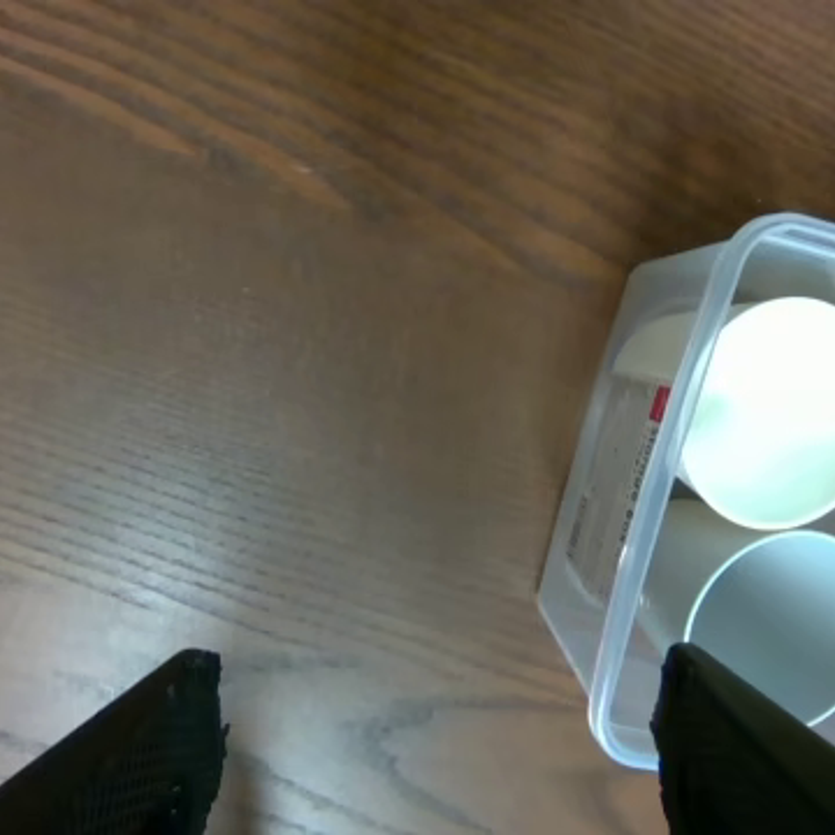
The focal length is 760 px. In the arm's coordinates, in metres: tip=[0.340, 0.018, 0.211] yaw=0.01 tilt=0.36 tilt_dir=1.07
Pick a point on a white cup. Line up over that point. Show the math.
White cup: pixel (759, 594)
Where the gripper would land: (321, 426)
Gap right in the image ≈ 0.166 m
Gap up in the image ≈ -0.061 m
Image right, in the arm's axes = (cos(yaw), sin(yaw)) = (cos(0.01), sin(0.01)) = (1.000, 0.010)
Image up, in the arm's axes = (-sin(yaw), cos(yaw)) = (-0.010, 1.000)
Move = gap right × image right + gap up × image up = 0.166 × (1.000, 0.010) + (-0.061) × (-0.010, 1.000) = (0.167, -0.059) m
Goal = tip + move = (0.340, 0.018) + (0.167, -0.059) = (0.507, -0.041) m
Length of the move = √(0.167² + (-0.059)²) = 0.177 m
Lined up before moving (within 0.02 m)? 0.177 ≥ 0.02, so no
